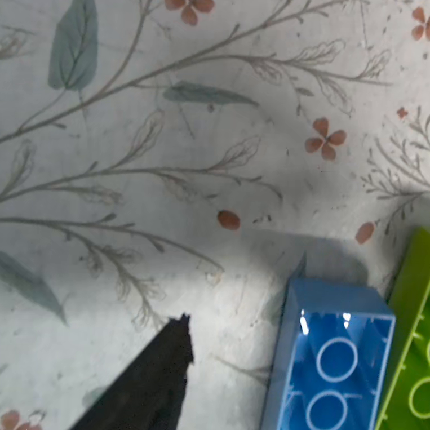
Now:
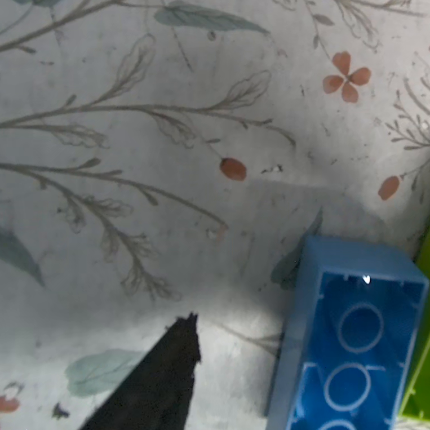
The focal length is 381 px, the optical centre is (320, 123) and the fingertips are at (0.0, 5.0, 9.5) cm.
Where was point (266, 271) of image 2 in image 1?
[257, 309]
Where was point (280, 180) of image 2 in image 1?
[269, 229]
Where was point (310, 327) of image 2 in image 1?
[293, 358]
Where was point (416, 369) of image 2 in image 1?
[386, 396]
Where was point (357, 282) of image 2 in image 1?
[333, 319]
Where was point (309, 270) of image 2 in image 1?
[293, 309]
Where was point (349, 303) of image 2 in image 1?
[326, 337]
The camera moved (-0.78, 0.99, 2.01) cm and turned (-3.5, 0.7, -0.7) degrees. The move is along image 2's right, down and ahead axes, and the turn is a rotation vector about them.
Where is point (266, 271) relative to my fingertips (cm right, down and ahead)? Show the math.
Same point in image 1: (257, 309)
Lens distortion: small
With the camera's turn undone = (257, 309) rotated by (3.5, -0.7, 0.7) degrees = (252, 281)
Disparity in x = 252 - 266 = -14 px
Pixels from centre = 252 - 320 = -68 px
Depth = (focal length · move right - pixels from centre · move ahead) / disparity = (381 · (-0.78) - (-68) · 2.01) / (-14) = (-297.18 - (-136.68)) / (-14) = -160.5 / (-14) = 11.5 cm
Right of the camera ≈ -1.6 cm
Down from the camera ≈ 4.1 cm
Offset = (right, down, depth) - fingertips = (-1.6, 4.1, 11.5) - (0.0, 5.0, 9.5) = (-1.6, -0.9, 2.0) cm
Is that point where the fingertips would close? no
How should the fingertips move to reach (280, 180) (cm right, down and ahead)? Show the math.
Same point in image 1: (269, 229)
Lens distortion: small, but non-square pixels can throw off triangulation
Depth ≈ 11.4 cm
Right of the camera = (x - centre x) · depth / focal length = (280 - 320) · 11.4 / 381 = -1.2 cm
Down from the camera = (y - centre y) · depth / focal length = (180 - 123) · 11.4 / 381 = 1.7 cm
Offset = (right, down, depth) - fingertips = (-1.2, 1.7, 11.4) - (0.0, 5.0, 9.5) = (-1.2, -3.3, 1.9) cm
Is that point where the fingertips would close? no
